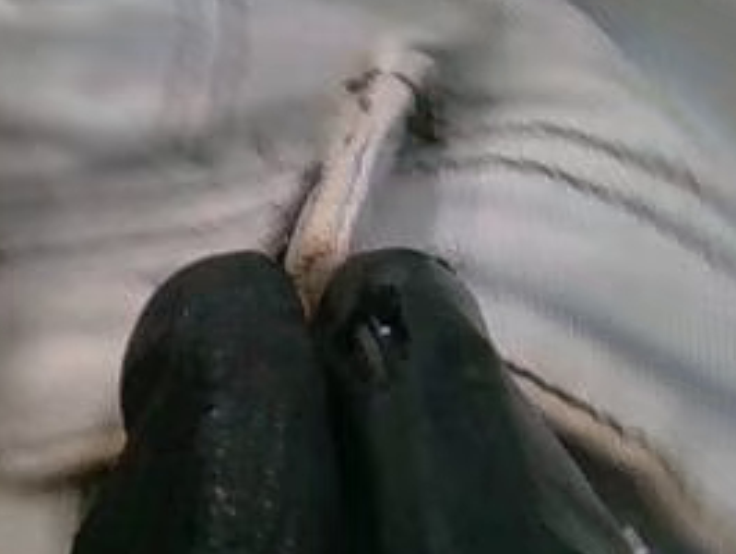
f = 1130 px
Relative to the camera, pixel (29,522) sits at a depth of 10.8 centimetres.
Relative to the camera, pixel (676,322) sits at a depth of 11.1 centimetres.
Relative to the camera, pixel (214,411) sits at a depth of 6.8 centimetres.
